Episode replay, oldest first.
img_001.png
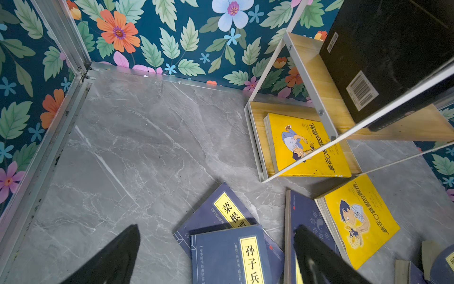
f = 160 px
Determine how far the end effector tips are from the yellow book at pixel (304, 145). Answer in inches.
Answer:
14.6 in
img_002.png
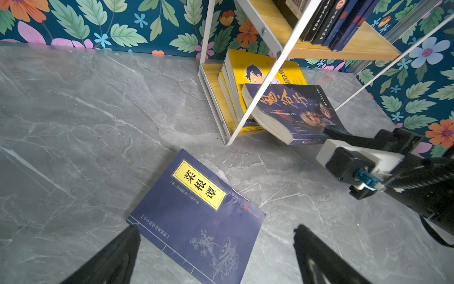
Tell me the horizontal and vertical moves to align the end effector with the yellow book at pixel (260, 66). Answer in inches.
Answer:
3.9 in right, 2.9 in up
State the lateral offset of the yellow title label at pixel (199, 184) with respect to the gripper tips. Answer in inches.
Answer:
1.1 in left
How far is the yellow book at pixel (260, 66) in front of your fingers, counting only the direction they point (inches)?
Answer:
12.9 in
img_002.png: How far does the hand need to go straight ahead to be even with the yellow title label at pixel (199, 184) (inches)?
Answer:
5.9 in
